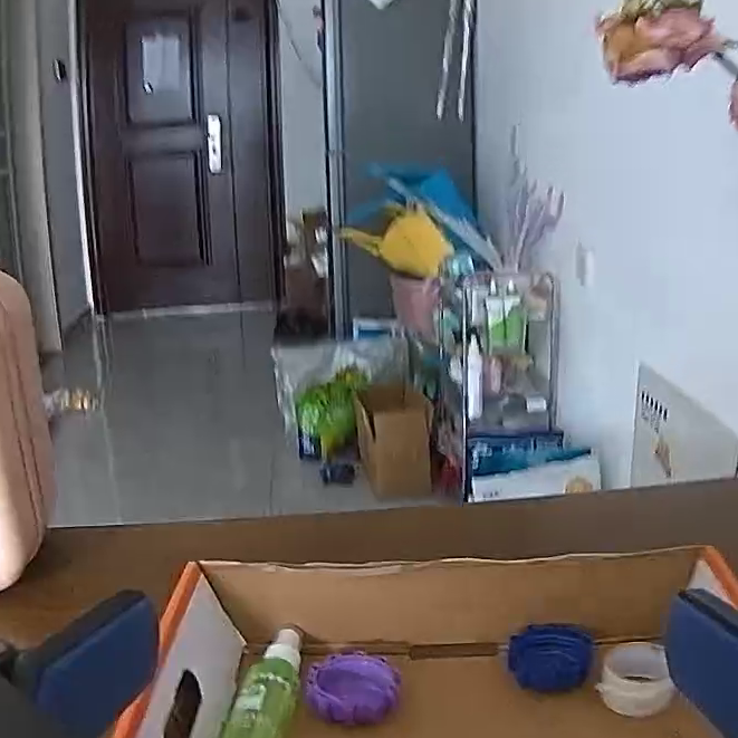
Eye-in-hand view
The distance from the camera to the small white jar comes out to 45.4 cm.
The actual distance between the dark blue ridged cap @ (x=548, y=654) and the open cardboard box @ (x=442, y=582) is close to 8.0 cm.
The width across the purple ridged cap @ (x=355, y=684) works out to 5.8 cm.
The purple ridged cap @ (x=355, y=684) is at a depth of 46.0 cm.
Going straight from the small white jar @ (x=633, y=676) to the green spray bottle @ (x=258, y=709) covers 21.4 cm.
